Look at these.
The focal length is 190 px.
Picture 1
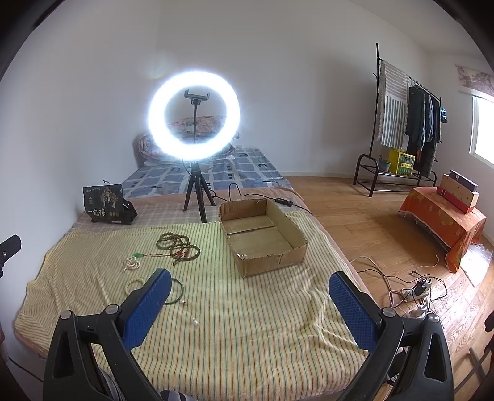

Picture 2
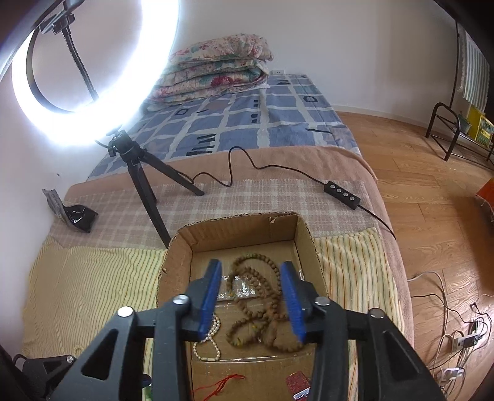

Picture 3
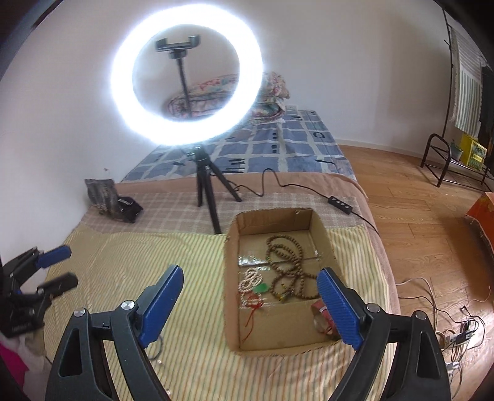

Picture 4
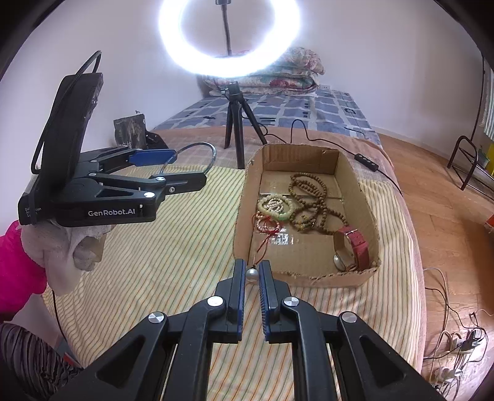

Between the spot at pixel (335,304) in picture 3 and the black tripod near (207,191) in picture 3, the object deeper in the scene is the black tripod near (207,191) in picture 3.
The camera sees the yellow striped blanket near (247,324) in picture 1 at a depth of 0.3 m.
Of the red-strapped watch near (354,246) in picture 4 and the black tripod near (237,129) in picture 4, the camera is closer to the red-strapped watch.
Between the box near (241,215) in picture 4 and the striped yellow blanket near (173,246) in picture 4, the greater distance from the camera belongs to the striped yellow blanket.
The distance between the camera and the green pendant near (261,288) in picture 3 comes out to 0.3 m.
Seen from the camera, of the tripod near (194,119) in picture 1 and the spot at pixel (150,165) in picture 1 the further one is the spot at pixel (150,165) in picture 1.
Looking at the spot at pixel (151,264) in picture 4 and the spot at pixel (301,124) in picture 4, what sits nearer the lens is the spot at pixel (151,264) in picture 4.
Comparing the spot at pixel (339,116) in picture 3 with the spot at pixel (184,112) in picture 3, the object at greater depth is the spot at pixel (339,116) in picture 3.
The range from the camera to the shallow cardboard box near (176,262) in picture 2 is 0.2 m.
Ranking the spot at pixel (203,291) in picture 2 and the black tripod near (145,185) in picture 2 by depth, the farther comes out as the black tripod near (145,185) in picture 2.
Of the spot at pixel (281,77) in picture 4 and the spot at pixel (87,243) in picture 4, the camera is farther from the spot at pixel (281,77) in picture 4.
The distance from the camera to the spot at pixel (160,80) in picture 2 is 0.7 m.
